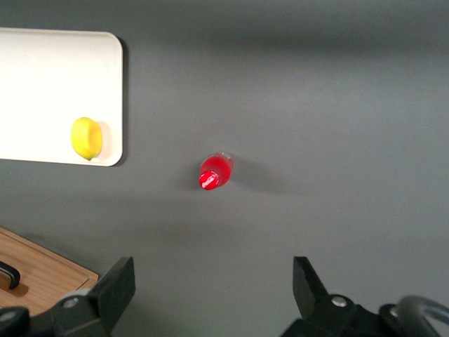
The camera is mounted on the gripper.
How far is it, along the gripper's heading, from the fingertips to the bottle @ (x=215, y=170) in inches?
Answer:
Approximately 11.5 in
Does the extended centerline of the gripper come within 1.1 in of the bottle @ (x=215, y=170)?
Answer:
Yes
